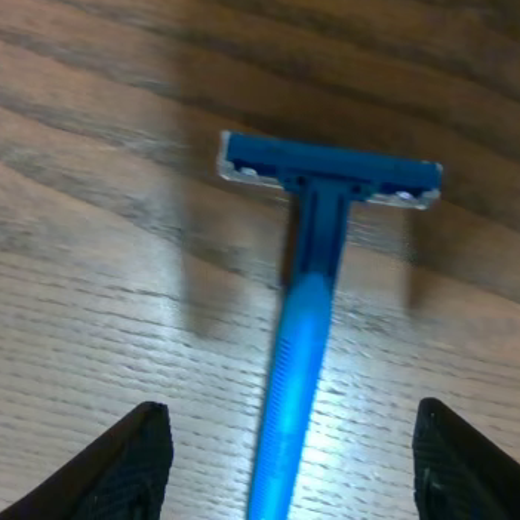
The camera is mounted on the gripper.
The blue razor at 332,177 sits 5.0 centimetres from the gripper's fingertips.
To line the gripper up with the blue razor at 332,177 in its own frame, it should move 1.1 centimetres right and 4.6 centimetres up.
